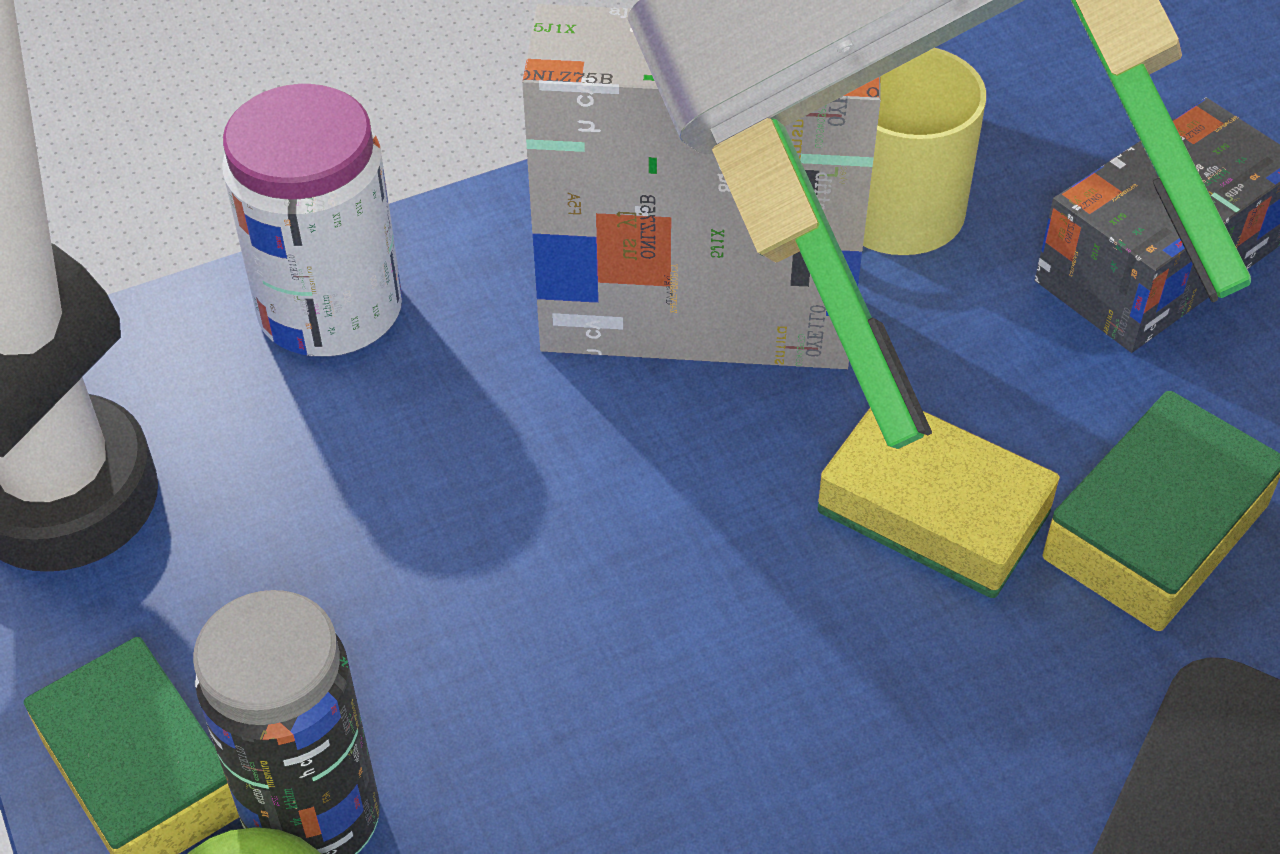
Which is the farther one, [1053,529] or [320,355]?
[320,355]

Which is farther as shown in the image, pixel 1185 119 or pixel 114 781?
pixel 1185 119

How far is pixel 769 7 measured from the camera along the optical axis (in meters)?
0.56

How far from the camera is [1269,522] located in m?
0.96

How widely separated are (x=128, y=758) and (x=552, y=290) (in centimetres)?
32.5

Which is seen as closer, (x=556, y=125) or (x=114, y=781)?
(x=114, y=781)

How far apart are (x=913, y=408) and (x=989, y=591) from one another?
399 millimetres

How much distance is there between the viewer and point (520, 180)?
112.2 cm

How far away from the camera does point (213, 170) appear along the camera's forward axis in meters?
2.13

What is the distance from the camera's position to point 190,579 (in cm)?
94.1

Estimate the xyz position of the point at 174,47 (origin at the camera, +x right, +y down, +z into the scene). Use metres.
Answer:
(-0.556, -0.454, 2.270)

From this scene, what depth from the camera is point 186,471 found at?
0.98 m

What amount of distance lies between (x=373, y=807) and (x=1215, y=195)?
547mm

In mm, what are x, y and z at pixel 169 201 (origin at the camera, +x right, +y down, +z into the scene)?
(-521, -250, 2102)

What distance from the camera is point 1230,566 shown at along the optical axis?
94.3 cm

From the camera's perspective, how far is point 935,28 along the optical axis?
55.4cm

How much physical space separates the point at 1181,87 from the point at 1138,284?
0.23 m
